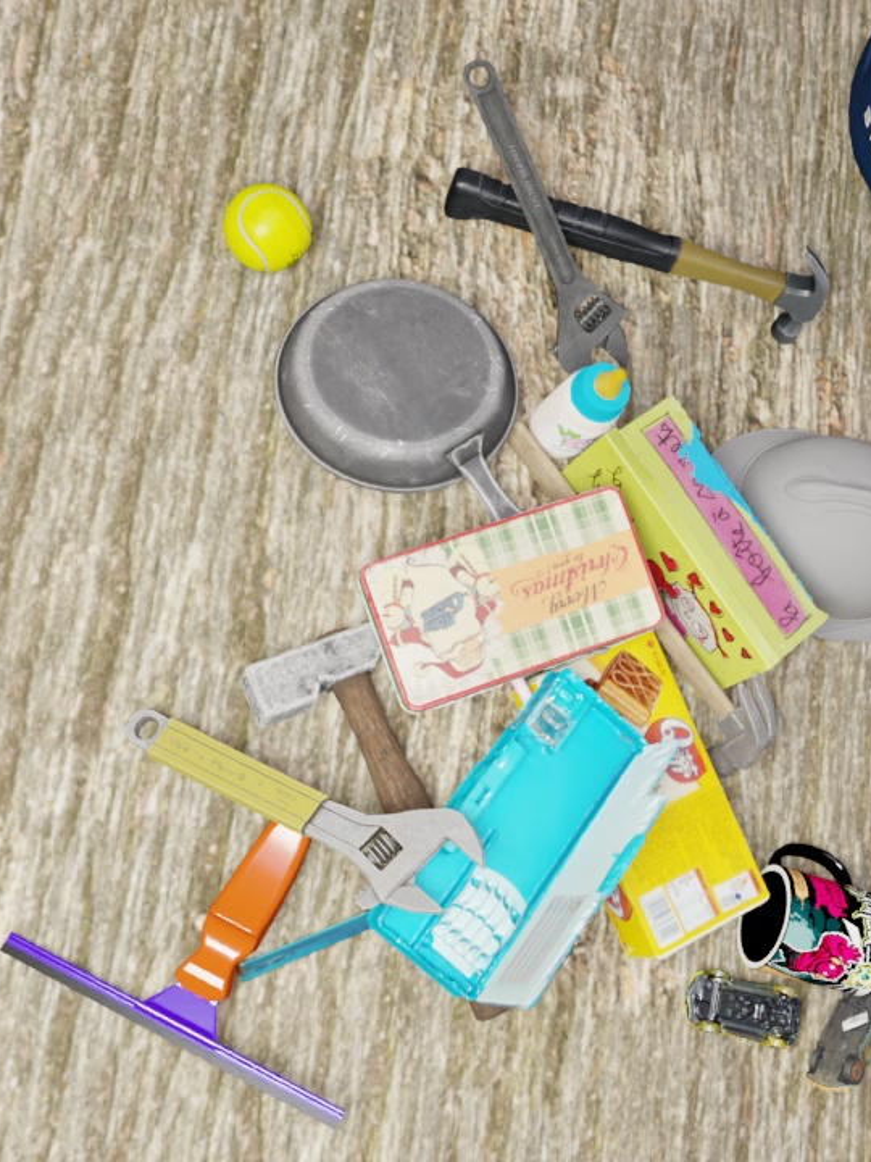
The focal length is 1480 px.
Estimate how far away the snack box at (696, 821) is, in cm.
114.5
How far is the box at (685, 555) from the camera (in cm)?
117.5
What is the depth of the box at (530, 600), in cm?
107.3
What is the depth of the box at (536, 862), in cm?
100.3
